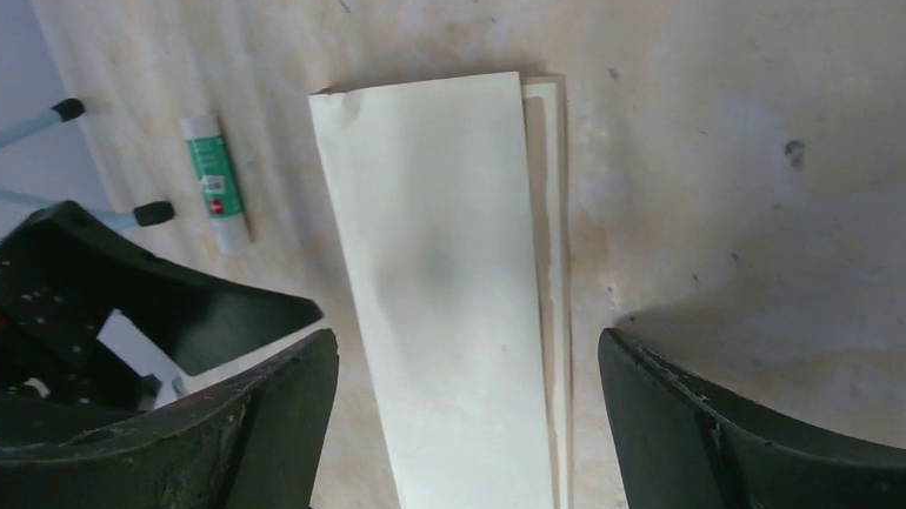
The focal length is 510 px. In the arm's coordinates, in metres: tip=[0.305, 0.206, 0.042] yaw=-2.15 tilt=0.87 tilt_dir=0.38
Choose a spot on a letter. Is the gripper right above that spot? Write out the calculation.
Letter: pixel (442, 305)
Where the gripper would land: (526, 310)
Offset right in the image ≈ -0.031 m
Offset up in the image ≈ -0.006 m
Image right, in the arm's axes = (cos(yaw), sin(yaw)) = (cos(-2.15), sin(-2.15)) = (-0.547, -0.837)
Image up, in the arm's axes = (-sin(yaw), cos(yaw)) = (0.837, -0.547)
Move = offset right × image right + offset up × image up = -0.031 × (-0.547, -0.837) + (-0.006) × (0.837, -0.547) = (0.012, 0.029) m
New position = tip + move = (0.305, 0.206) + (0.012, 0.029) = (0.317, 0.235) m
Length of the move = √(0.012² + 0.029²) = 0.031 m
Lined up (within 0.02 m)? 0.031 ≥ 0.02, so no
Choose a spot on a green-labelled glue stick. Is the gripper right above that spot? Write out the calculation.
Green-labelled glue stick: pixel (215, 196)
Where the gripper would land: (526, 310)
Offset right in the image ≈ -0.227 m
Offset up in the image ≈ -0.002 m
Image right, in the arm's axes = (cos(yaw), sin(yaw)) = (cos(-2.15), sin(-2.15)) = (-0.547, -0.837)
Image up, in the arm's axes = (-sin(yaw), cos(yaw)) = (0.837, -0.547)
Move = offset right × image right + offset up × image up = -0.227 × (-0.547, -0.837) + (-0.002) × (0.837, -0.547) = (0.122, 0.191) m
New position = tip + move = (0.305, 0.206) + (0.122, 0.191) = (0.427, 0.397) m
Length of the move = √(0.122² + 0.191²) = 0.227 m
Lined up (within 0.02 m)? 0.227 ≥ 0.02, so no
